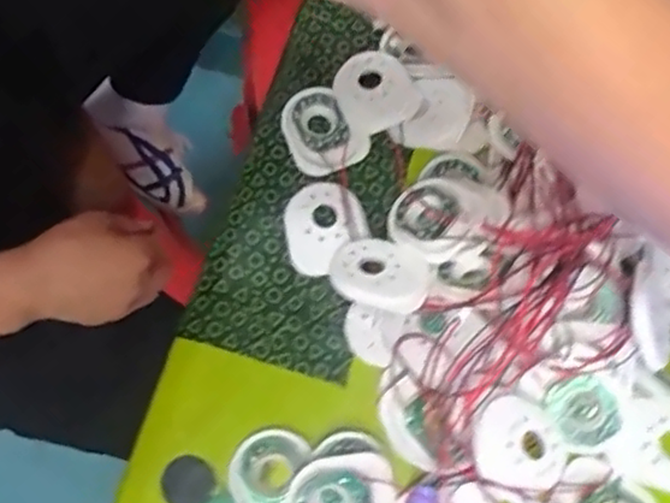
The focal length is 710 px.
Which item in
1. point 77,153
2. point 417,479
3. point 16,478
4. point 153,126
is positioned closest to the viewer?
point 417,479

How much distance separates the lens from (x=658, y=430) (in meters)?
0.389

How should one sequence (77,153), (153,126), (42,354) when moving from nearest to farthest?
(42,354)
(77,153)
(153,126)

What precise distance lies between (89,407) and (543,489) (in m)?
0.429

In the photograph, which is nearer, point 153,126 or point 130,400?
point 130,400

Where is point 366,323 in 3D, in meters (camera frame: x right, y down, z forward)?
(0.018, 0.041, 0.410)

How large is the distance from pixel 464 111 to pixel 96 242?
29.8cm

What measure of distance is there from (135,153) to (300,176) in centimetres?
59.8

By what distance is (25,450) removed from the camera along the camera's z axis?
1.168 m

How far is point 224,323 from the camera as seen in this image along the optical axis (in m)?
0.415

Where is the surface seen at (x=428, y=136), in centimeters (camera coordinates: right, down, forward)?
(5.8, -7.1, 43.4)

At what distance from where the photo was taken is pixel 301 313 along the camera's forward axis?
0.419m

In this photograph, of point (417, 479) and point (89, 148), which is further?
point (89, 148)

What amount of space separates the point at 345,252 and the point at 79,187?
1.379ft

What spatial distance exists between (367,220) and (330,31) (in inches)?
5.55

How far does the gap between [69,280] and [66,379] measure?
0.148m

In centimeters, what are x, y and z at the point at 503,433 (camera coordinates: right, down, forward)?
(8.7, 9.4, 36.5)

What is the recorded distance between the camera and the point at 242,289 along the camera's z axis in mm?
422

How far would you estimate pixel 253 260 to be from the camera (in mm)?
427

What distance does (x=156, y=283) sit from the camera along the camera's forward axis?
0.597m

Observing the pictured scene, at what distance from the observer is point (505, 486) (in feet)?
1.197

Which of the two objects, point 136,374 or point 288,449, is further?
point 136,374

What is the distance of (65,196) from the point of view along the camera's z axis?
2.355 feet
